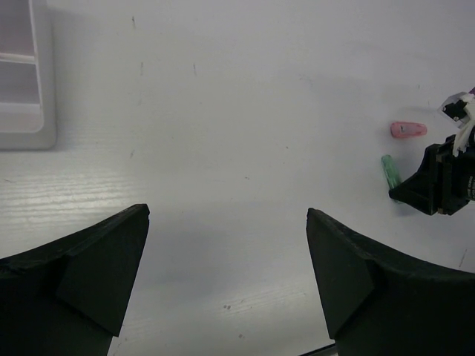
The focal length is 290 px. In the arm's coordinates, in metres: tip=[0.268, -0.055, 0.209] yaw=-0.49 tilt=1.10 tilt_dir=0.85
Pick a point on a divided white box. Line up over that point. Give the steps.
Divided white box: pixel (27, 66)
Going straight down, the gripper lands at: (160, 221)
Gap right in the picture ≈ -0.120 m
Gap up in the picture ≈ 0.113 m
Picture right, in the arm's axes = (cos(yaw), sin(yaw)) = (cos(-0.49), sin(-0.49)) = (0.882, -0.471)
Picture up, in the arm's axes = (-sin(yaw), cos(yaw)) = (0.471, 0.882)
Move = gap right * picture right + gap up * picture up = -0.120 * (0.882, -0.471) + 0.113 * (0.471, 0.882) = (-0.053, 0.156) m
New position = tip + move = (0.268, -0.055) + (-0.053, 0.156) = (0.215, 0.101) m
Length of the move = sqrt((-0.053)^2 + 0.156^2) = 0.165 m
Already lined up (within 0.02 m)? 0.165 >= 0.02, so no
